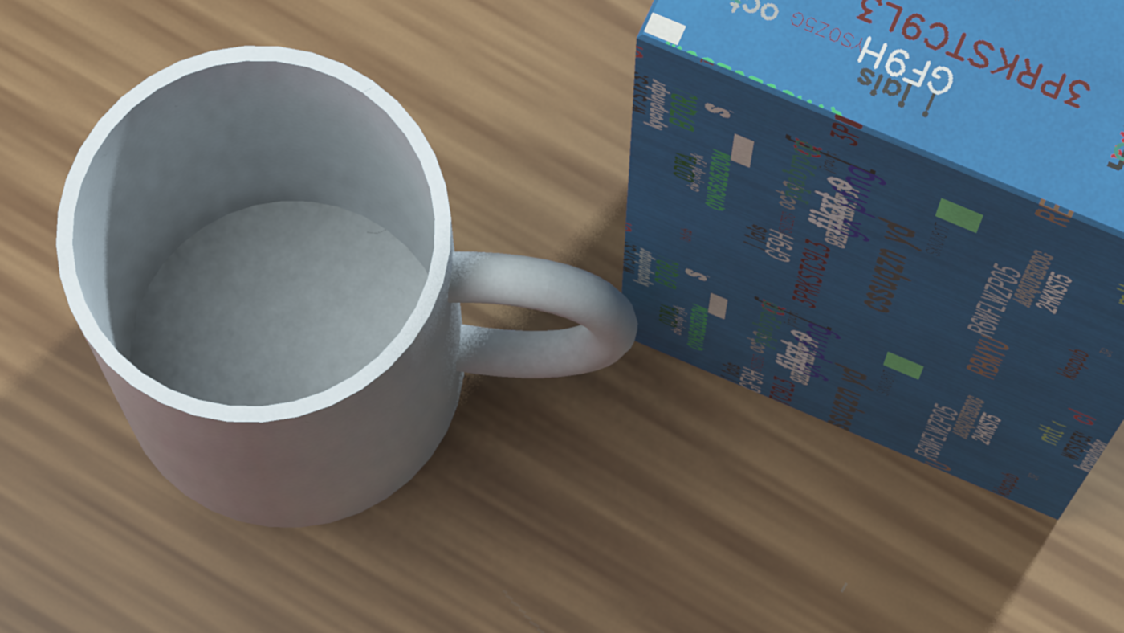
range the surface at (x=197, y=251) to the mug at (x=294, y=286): 2.3 cm
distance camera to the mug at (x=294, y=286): 72.2 cm
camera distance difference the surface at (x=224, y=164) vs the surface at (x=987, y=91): 15.0 cm
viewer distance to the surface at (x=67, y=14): 74.4 cm
